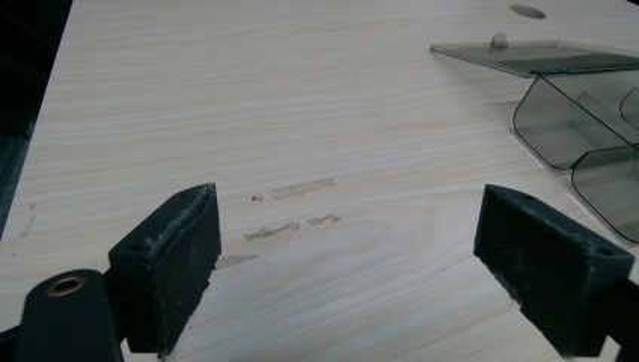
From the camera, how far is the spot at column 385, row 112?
25.5 cm
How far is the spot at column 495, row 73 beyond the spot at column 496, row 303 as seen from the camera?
15.4 cm
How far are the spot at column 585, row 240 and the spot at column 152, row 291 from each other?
8.9 cm
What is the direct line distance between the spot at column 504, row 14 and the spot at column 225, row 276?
46.5 cm
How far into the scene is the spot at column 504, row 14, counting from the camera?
41.8 cm
